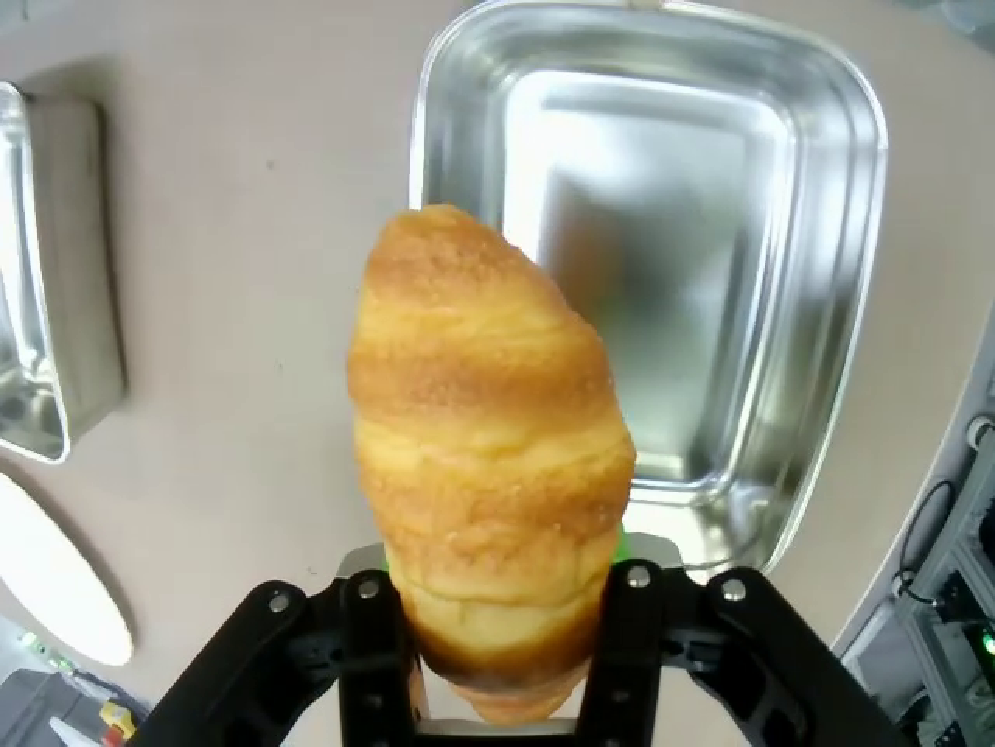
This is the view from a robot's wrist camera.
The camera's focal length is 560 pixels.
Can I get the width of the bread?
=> Approximately 48mm
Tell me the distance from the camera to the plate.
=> Approximately 350mm
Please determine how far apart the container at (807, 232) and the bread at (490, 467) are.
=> Approximately 145mm
